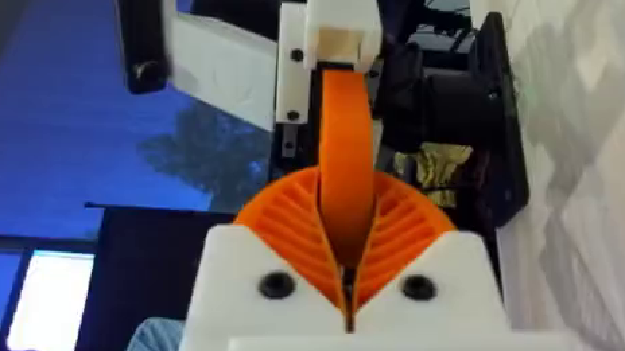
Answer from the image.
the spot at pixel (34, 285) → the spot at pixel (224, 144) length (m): 1.04
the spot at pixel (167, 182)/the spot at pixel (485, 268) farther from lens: spot at pixel (167, 182)
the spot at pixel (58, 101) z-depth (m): 2.46
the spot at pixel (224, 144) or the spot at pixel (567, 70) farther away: spot at pixel (224, 144)
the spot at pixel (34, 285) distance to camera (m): 2.27
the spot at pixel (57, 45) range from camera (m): 2.54
